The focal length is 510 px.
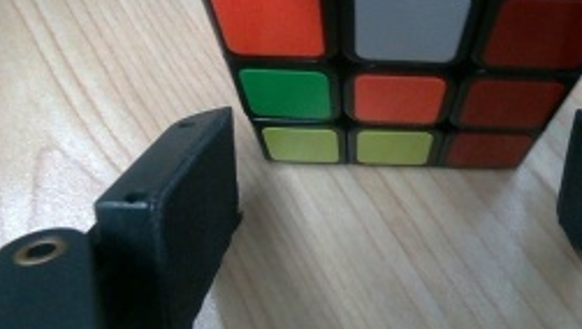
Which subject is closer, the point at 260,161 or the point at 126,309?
the point at 126,309

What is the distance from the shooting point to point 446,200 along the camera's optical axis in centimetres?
10.3

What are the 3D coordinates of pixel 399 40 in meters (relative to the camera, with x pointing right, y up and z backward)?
(0.014, 0.016, -0.062)

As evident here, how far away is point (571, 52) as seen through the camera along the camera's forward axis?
0.195 ft

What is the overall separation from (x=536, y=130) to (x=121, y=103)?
0.298 feet

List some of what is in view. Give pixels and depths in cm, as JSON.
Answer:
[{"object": "puzzle cube", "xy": [416, 8], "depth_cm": 5.7}]

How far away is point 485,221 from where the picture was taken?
0.10m

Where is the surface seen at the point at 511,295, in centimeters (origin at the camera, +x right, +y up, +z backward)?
(4.2, -2.5, -9.4)

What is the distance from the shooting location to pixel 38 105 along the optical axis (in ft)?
0.41

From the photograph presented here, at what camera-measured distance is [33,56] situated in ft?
0.43

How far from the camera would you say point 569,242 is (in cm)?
9.6

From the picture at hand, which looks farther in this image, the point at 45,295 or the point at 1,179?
the point at 1,179

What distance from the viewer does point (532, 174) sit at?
0.10m

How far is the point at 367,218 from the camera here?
0.339ft

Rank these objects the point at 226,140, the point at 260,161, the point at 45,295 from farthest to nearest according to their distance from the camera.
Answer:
the point at 260,161, the point at 226,140, the point at 45,295

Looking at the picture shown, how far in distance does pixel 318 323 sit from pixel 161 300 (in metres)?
0.04

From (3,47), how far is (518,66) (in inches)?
4.88
